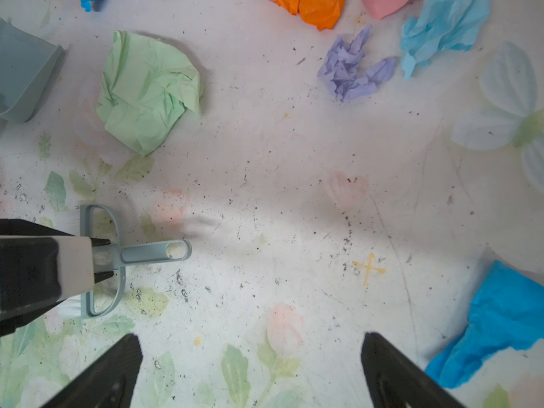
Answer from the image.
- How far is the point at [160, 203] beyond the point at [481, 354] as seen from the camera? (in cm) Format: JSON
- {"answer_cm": 6.0}
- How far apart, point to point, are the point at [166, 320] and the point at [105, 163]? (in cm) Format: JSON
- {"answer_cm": 18.1}
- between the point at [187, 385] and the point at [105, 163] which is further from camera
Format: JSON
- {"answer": "point at [105, 163]"}
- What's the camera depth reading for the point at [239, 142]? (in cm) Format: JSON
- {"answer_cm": 23.0}
